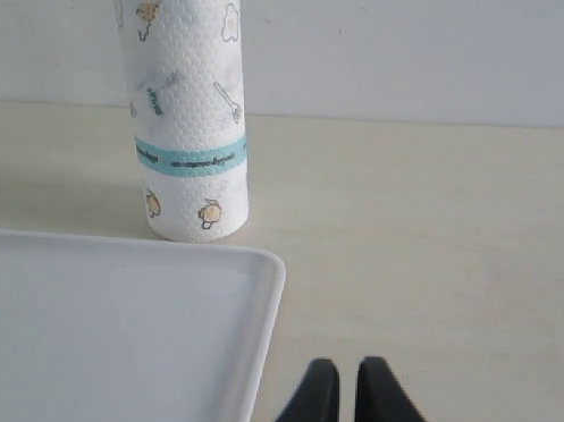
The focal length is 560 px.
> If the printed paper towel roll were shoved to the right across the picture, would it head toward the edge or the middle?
the middle
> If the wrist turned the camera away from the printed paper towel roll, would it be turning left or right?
right
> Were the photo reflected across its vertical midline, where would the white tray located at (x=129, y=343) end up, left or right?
right
